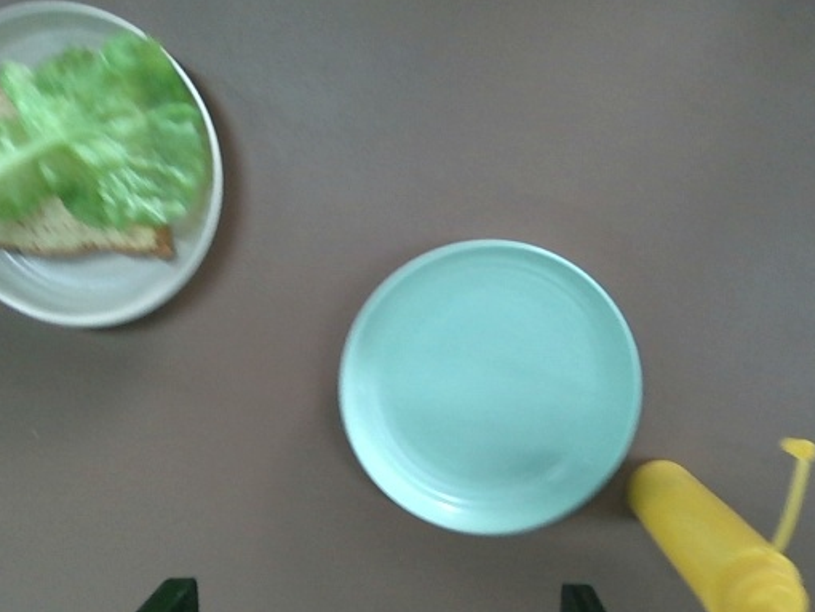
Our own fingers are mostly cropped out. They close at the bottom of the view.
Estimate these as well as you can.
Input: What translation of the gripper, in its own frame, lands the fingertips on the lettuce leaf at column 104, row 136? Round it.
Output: Shift 0.18 meters to the left, 0.18 meters up and 0.24 meters forward.
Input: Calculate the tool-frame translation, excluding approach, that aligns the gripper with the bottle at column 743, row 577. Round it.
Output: The in-plane displacement from the gripper axis to the bottle at column 743, row 577 amounts to 0.17 meters to the right and 0.06 meters down.
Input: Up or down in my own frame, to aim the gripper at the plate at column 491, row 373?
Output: To aim directly at the plate at column 491, row 373, the end effector must shift, in its own frame, up.
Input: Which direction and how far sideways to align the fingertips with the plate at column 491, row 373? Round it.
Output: 0.06 meters to the right, roughly.
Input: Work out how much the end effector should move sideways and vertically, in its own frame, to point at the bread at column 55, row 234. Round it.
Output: To center the bread at column 55, row 234 on the tool axis, the gripper moves 0.23 meters to the left and 0.12 meters up.
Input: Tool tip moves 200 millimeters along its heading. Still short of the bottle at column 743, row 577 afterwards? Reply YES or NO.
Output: NO
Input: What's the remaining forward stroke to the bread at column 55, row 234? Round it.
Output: Something like 0.26 meters.
